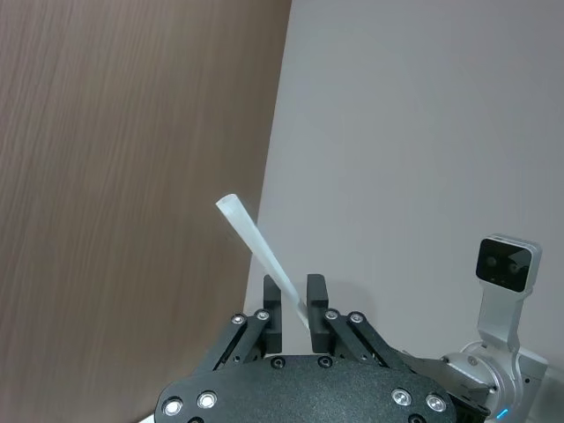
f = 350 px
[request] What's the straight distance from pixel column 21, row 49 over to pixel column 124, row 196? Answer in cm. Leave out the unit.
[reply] 19.9
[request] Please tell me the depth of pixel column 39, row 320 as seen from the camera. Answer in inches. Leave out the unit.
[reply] 15.1
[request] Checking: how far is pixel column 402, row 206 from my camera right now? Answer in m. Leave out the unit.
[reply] 0.760
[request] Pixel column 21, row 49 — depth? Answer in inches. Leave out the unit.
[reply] 13.1
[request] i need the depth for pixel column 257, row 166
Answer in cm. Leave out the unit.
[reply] 84.9
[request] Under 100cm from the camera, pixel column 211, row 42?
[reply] yes
